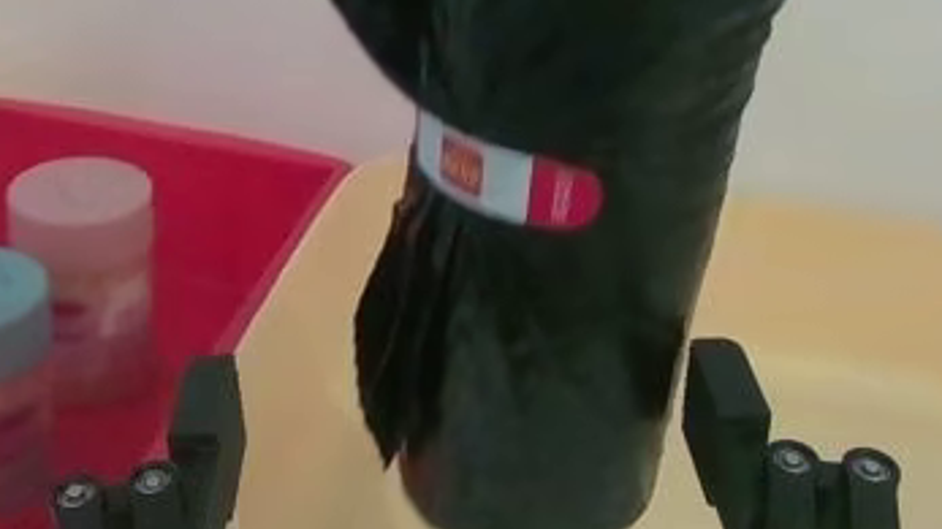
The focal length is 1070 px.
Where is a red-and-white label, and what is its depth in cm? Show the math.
Location: (511, 185)
Edges: (415, 150), (597, 214)
Span in the image = √((597 - 415)² + (214 - 150)²) = 193 px
Actual span ≈ 2.8 cm
Depth = focal length × actual span / span in the image = 1070 × 2.8 / 193 = 15.5 cm
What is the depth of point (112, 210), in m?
0.366
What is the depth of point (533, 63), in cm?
13.7
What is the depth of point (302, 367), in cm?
38.0
